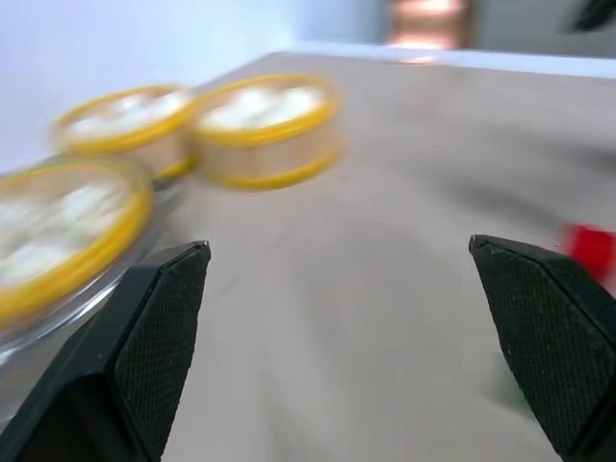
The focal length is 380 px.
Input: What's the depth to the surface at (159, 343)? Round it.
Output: Looks like 7 centimetres.
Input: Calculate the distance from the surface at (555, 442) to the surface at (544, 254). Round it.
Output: I get 4 centimetres.
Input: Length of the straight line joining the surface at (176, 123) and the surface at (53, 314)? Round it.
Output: It comes to 22 centimetres.
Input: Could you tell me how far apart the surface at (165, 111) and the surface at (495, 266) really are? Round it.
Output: Roughly 37 centimetres in a straight line.
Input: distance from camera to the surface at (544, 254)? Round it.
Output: Roughly 8 centimetres from the viewpoint.
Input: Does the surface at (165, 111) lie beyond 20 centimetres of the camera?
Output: yes
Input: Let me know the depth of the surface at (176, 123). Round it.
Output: Somewhere near 37 centimetres.
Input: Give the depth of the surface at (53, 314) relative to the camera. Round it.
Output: 20 centimetres or so.
